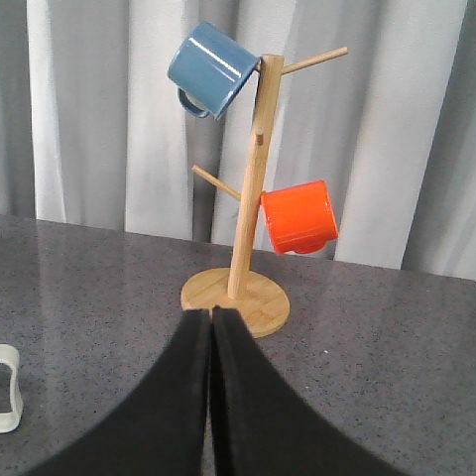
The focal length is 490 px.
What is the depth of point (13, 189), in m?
0.750
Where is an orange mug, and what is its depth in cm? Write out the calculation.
Position in the image: (298, 213)
Endpoints: (292, 186), (308, 252)
Size in the image = √((308 − 292)² + (252 − 186)²) = 68 px
Real size ≈ 7.2 cm
Distance = focal length × real size / size in the image = 490 × 7.2 / 68 = 51.9 cm
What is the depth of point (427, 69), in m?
0.573
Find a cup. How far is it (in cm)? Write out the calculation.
Position in the image: (210, 66)
Endpoints: (177, 51), (236, 93)
Size in the image = √((236 − 177)² + (93 − 51)²) = 72 px
Real size ≈ 6.9 cm
Distance = focal length × real size / size in the image = 490 × 6.9 / 72 = 47.0 cm
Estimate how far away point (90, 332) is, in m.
0.518
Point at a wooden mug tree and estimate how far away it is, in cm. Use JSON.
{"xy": [235, 287], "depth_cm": 57.3}
